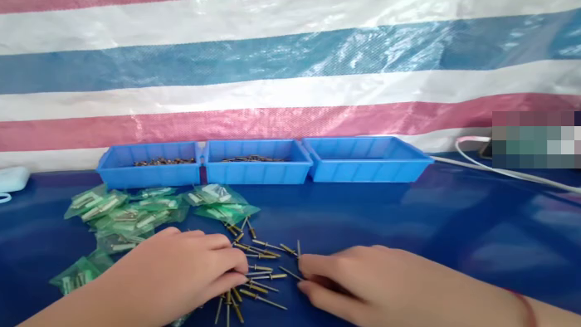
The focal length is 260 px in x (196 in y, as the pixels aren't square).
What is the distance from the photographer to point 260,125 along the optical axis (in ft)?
1.516

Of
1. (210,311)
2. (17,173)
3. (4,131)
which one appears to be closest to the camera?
(210,311)

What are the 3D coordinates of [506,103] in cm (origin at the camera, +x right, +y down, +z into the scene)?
(31.2, -12.2, 55.6)

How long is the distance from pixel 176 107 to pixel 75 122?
17.7 centimetres

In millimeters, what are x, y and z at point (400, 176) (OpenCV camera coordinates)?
(141, 26, 441)

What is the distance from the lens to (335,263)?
220 mm

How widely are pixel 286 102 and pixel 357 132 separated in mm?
140

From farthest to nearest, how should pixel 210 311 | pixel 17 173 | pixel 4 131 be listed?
pixel 4 131
pixel 17 173
pixel 210 311

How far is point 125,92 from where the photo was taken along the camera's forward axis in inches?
14.11

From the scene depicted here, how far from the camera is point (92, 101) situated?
1.135 ft

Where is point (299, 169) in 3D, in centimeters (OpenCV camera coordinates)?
(1.0, 1.1, 38.5)

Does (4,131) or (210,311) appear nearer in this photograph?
(210,311)

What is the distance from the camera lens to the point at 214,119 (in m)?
0.434

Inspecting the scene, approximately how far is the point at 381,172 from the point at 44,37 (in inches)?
19.86

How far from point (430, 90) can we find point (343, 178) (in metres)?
0.221

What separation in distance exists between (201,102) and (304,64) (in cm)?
16.9

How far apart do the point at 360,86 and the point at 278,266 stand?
0.358 metres

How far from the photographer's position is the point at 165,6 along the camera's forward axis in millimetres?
290

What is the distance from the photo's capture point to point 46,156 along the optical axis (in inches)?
14.49

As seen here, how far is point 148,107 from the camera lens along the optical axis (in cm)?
39.0

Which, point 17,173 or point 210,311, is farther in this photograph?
point 17,173

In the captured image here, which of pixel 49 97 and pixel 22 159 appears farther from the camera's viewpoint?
pixel 22 159

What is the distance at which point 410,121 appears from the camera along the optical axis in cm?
52.3
